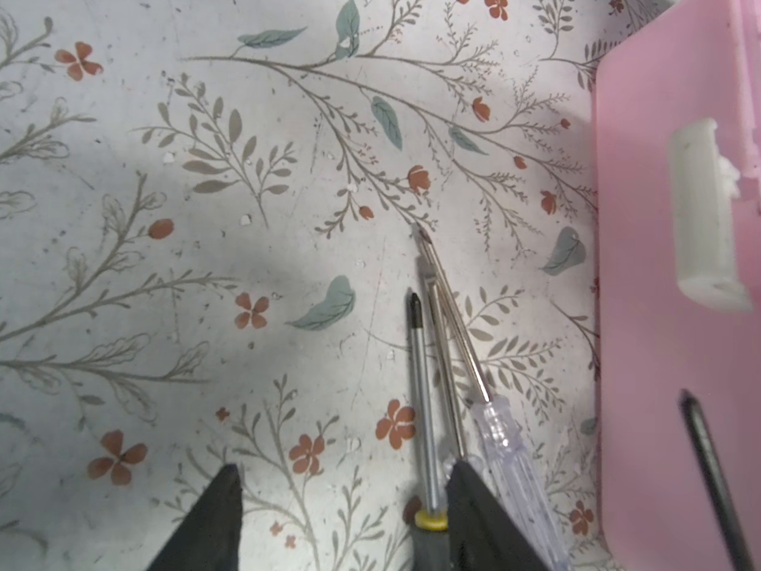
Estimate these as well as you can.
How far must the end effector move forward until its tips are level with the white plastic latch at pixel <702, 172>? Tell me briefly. Looks like 5.9 centimetres.
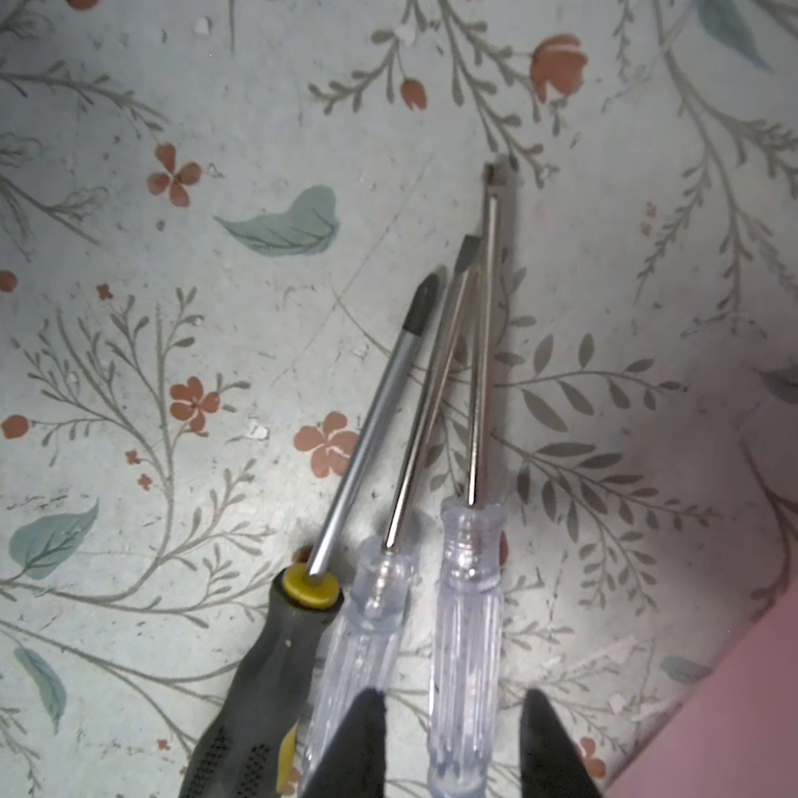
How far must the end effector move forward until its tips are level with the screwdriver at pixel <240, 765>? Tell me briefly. Looks like 1.7 centimetres.
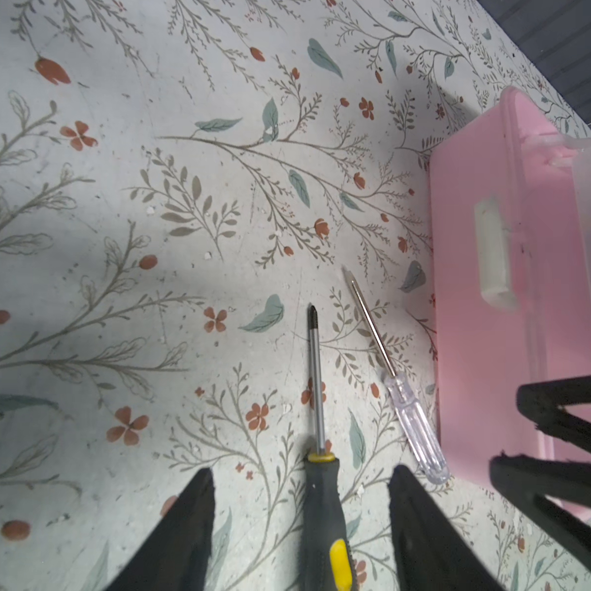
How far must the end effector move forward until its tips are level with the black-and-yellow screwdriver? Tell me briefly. Looks like 2.8 centimetres.
